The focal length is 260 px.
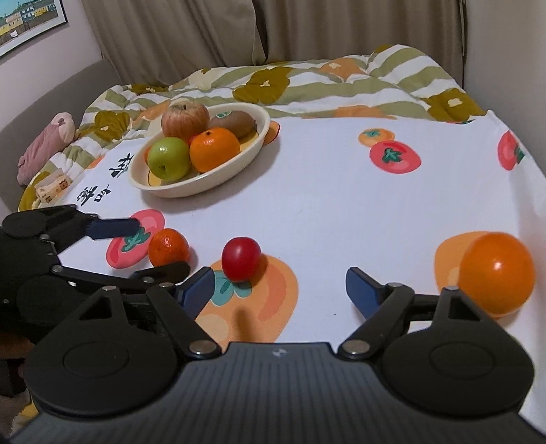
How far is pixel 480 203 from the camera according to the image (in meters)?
0.19

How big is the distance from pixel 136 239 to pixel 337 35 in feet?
4.27

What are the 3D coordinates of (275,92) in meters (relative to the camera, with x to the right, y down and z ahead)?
(0.007, -0.458, 0.847)

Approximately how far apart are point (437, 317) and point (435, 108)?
804 millimetres

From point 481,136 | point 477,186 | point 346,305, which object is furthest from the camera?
point 481,136

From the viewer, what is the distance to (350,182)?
0.821 feet

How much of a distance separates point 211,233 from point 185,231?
3.1cm

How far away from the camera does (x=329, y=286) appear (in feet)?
0.60

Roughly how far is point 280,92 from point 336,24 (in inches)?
23.89

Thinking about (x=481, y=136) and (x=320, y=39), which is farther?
(x=320, y=39)

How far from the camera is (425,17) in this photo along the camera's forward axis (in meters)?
0.81

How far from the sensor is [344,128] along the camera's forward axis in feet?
1.05

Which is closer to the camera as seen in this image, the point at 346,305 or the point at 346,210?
the point at 346,305

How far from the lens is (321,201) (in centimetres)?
24.2

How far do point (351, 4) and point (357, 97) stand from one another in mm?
686

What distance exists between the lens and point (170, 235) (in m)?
0.21

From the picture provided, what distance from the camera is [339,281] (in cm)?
18.5

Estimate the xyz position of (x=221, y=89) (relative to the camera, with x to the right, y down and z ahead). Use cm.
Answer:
(-22.0, -55.7, 98.9)

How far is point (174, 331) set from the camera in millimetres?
62

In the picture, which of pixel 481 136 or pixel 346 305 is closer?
pixel 346 305

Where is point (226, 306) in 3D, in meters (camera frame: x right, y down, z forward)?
(-0.035, 0.064, 0.190)

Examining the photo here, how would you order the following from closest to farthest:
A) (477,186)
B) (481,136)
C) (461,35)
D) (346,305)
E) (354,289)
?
(354,289), (346,305), (477,186), (481,136), (461,35)

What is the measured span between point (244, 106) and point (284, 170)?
0.14m
